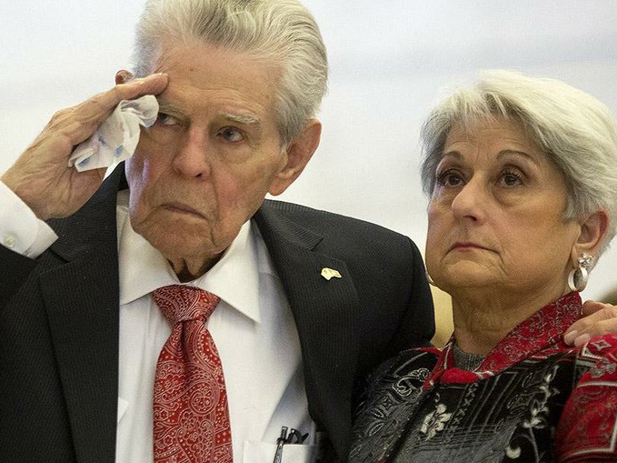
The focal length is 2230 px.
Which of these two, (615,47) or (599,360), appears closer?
(599,360)

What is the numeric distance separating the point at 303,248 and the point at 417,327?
527mm

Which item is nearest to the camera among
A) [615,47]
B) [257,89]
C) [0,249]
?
[0,249]

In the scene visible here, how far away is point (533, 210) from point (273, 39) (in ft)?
2.29

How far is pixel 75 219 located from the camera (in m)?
5.03

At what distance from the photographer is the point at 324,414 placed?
4.92 metres

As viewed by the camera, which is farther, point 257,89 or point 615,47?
point 615,47

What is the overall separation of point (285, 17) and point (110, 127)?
717mm

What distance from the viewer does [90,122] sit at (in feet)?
14.7

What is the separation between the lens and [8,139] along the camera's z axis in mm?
10013

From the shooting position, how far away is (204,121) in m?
4.82

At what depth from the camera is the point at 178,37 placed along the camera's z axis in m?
4.90

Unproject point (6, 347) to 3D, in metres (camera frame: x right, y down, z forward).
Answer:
(-0.61, 0.24, 4.53)

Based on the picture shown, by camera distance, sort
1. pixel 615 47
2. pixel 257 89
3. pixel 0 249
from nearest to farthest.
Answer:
1. pixel 0 249
2. pixel 257 89
3. pixel 615 47

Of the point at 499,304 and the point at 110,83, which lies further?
the point at 110,83

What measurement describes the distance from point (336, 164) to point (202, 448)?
532 centimetres

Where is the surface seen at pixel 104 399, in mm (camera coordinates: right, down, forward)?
(-418, 343, 4556)

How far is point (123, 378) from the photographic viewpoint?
477 centimetres

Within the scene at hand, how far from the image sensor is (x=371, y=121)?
9.98 meters

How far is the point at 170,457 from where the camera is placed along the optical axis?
459cm

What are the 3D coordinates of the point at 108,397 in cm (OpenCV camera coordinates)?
(-41, 34, 457)

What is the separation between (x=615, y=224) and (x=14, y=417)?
155 cm

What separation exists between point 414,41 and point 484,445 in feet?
18.8
